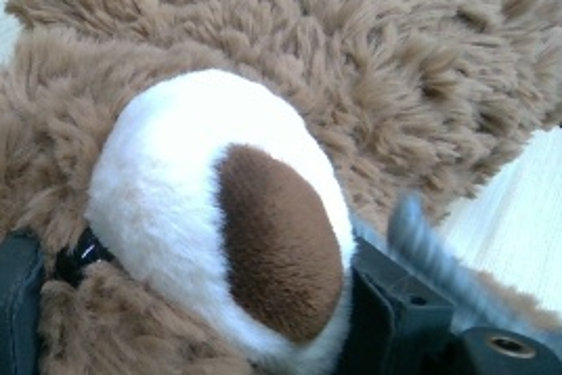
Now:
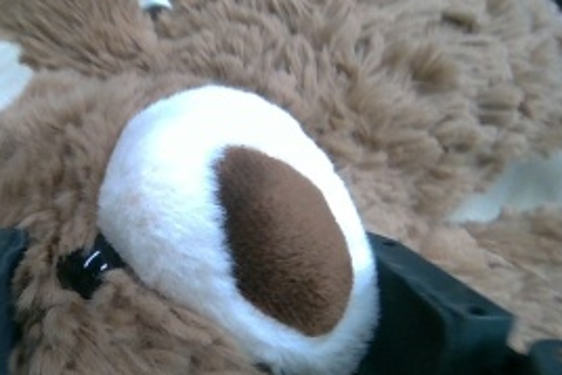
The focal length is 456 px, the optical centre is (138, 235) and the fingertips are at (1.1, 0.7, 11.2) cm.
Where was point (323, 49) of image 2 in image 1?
[335, 35]
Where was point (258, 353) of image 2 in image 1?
[245, 354]
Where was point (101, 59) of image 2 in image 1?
[97, 18]
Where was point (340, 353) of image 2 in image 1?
[321, 358]
